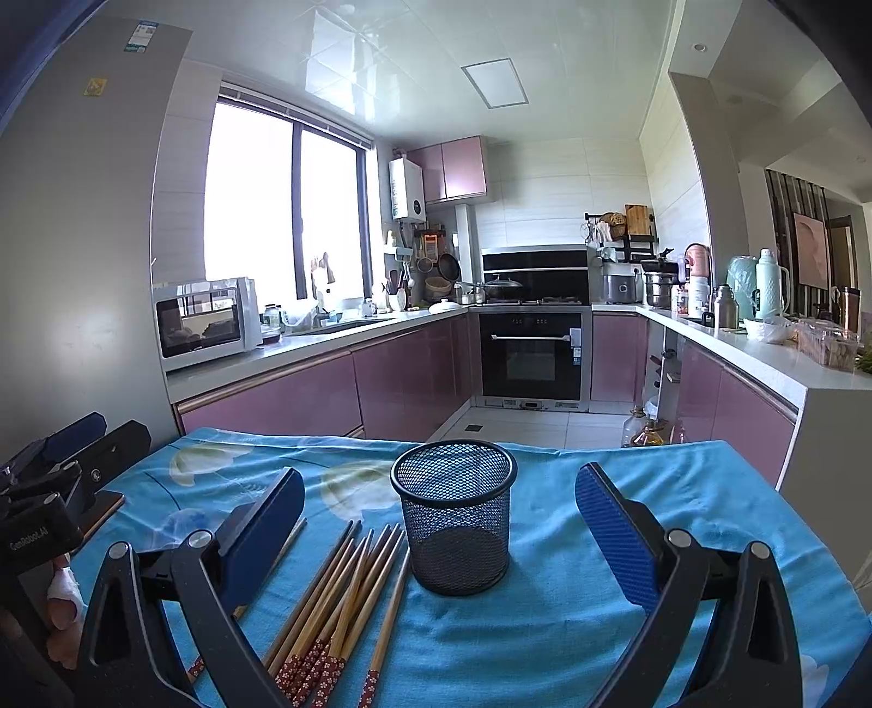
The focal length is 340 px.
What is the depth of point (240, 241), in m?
1.355
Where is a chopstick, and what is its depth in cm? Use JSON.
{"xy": [388, 620], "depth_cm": 18.3}
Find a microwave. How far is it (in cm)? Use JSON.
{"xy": [207, 321], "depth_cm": 81.6}
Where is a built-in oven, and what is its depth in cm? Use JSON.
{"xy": [534, 347], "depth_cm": 228.0}
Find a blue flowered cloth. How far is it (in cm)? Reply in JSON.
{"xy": [546, 635], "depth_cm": 15.9}
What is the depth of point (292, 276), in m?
1.735
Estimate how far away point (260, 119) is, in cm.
126.3
